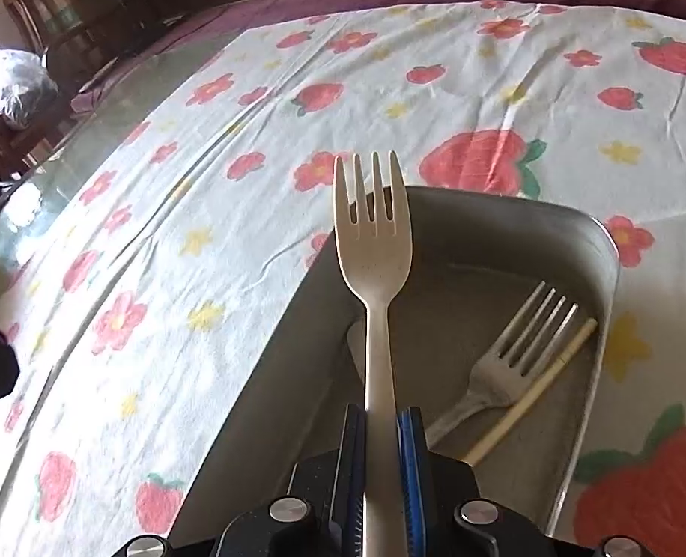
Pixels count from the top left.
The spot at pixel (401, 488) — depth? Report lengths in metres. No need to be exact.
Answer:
It's 0.10 metres away.
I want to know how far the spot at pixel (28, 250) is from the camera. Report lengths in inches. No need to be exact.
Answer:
Maybe 18 inches.
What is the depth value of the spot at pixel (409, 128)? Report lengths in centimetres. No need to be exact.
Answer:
33 centimetres, roughly.
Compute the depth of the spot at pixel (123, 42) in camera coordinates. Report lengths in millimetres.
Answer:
The spot at pixel (123, 42) sits about 1400 millimetres away.
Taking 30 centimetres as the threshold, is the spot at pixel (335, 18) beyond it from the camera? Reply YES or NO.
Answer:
YES
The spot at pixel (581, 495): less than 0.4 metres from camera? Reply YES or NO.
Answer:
YES
